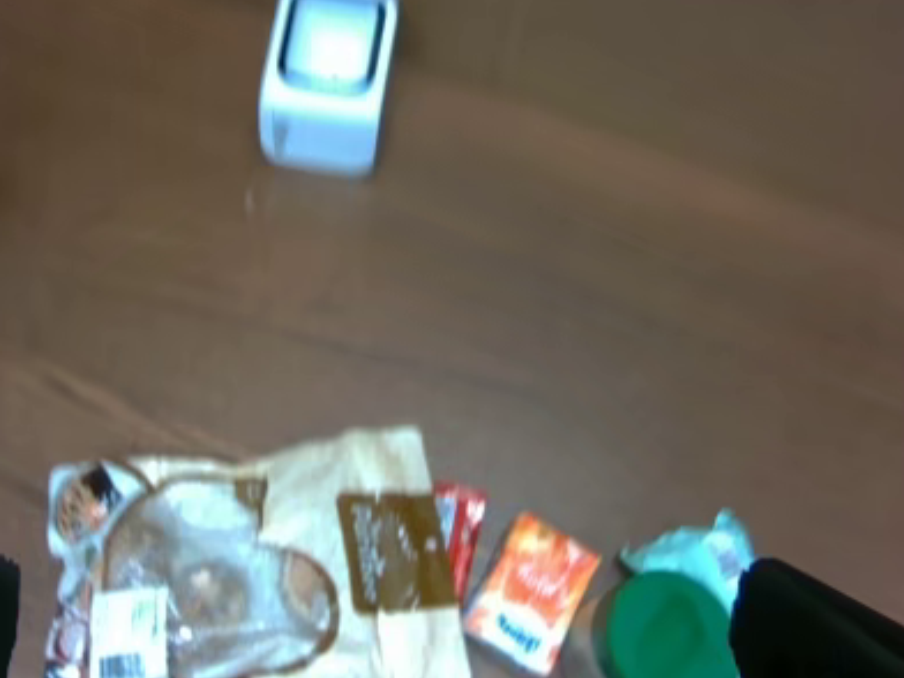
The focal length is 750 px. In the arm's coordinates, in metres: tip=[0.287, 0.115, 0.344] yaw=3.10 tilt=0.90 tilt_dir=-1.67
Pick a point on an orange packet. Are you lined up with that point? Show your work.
Orange packet: at (520, 609)
Where the gripper would land if lowered vertically: (333, 676)
Gap right in the picture: about 0.102 m
Gap up in the picture: about 0.034 m
Picture right, in the arm's axes = (cos(yaw), sin(yaw)) = (cos(3.10), sin(3.10)) = (-0.999, 0.042)
Picture up, in the arm's axes = (-sin(yaw), cos(yaw)) = (-0.042, -0.999)
Move = gap right * picture right + gap up * picture up = 0.102 * (-0.999, 0.042) + 0.034 * (-0.042, -0.999) = (-0.103, -0.030) m
Target = tip + move = (0.287, 0.115) + (-0.103, -0.030) = (0.184, 0.085) m
Distance to move = sqrt((-0.103)^2 + (-0.030)^2) = 0.107 m
Lined up (within 0.02 m)? 0.107 >= 0.02, so no
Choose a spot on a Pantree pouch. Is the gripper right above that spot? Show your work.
Pantree pouch: at (259, 575)
Where the gripper would land if lowered vertically: (333, 676)
Gap right in the picture: about -0.043 m
Gap up in the picture: about 0.051 m
Picture right, in the arm's axes = (cos(yaw), sin(yaw)) = (cos(3.10), sin(3.10)) = (-0.999, 0.042)
Picture up, in the arm's axes = (-sin(yaw), cos(yaw)) = (-0.042, -0.999)
Move = gap right * picture right + gap up * picture up = -0.043 * (-0.999, 0.042) + 0.051 * (-0.042, -0.999) = (0.041, -0.053) m
Target = tip + move = (0.287, 0.115) + (0.041, -0.053) = (0.328, 0.062) m
Distance to move = sqrt(0.041^2 + (-0.053)^2) = 0.067 m
Lined up (within 0.02 m)? 0.067 >= 0.02, so no
